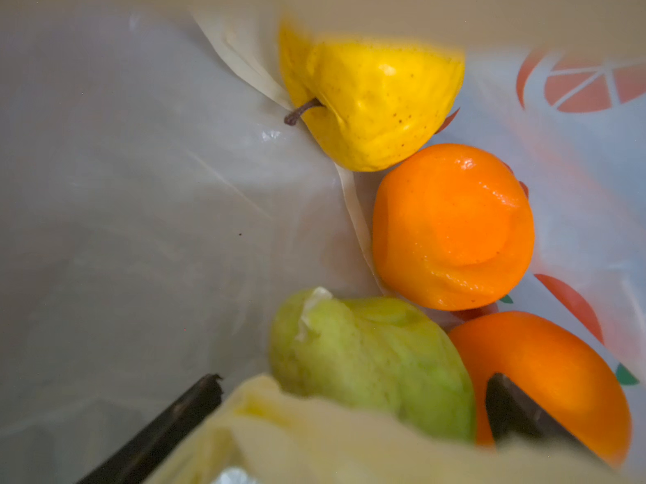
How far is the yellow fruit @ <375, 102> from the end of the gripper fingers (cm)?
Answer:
9.4cm
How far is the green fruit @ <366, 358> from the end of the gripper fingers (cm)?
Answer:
3.2cm
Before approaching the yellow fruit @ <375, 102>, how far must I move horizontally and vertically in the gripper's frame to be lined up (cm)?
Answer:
0.9cm to the right and 8.3cm up
